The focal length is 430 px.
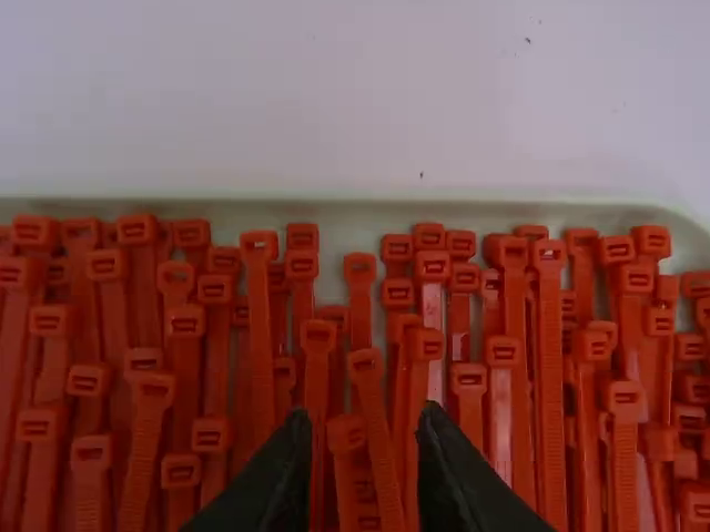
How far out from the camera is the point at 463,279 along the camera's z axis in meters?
0.126

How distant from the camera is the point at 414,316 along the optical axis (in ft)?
0.392

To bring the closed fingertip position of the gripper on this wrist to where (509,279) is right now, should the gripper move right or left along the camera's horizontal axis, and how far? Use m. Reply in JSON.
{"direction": "right", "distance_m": 0.041}

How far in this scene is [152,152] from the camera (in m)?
0.129

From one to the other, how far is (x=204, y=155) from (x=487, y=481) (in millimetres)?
115

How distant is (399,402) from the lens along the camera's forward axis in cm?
11.7

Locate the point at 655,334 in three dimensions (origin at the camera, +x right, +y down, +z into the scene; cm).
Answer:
(8.2, 1.8, 12.1)

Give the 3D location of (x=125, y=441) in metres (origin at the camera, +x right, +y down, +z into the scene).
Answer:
(-0.061, 0.044, 0.109)

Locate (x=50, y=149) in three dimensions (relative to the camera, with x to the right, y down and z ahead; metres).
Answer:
(-0.093, -0.036, 0.127)

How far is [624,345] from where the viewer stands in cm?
12.2

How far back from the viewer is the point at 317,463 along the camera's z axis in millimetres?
113

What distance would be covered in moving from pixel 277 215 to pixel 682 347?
4.97 inches

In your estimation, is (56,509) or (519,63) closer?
(56,509)

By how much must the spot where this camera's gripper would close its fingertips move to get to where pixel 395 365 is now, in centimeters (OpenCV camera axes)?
(0.8, -0.9, 2.3)

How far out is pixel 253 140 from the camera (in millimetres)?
133

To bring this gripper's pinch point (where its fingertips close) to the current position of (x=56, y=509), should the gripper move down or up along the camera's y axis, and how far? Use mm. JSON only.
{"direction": "down", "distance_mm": 25}

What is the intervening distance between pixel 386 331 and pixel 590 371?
58 millimetres

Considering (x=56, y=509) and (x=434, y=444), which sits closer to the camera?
(x=434, y=444)

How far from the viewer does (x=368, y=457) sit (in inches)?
4.49

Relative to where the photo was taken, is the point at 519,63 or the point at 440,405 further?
the point at 519,63

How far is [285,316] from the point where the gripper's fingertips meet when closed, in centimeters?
4.0

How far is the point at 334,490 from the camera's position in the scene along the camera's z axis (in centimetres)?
11.2

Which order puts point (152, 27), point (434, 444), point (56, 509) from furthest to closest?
point (152, 27)
point (56, 509)
point (434, 444)

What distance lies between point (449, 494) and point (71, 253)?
11.0 cm

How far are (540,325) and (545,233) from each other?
0.028m

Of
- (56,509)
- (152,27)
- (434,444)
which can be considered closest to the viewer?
(434,444)

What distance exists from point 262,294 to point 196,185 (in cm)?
4.2
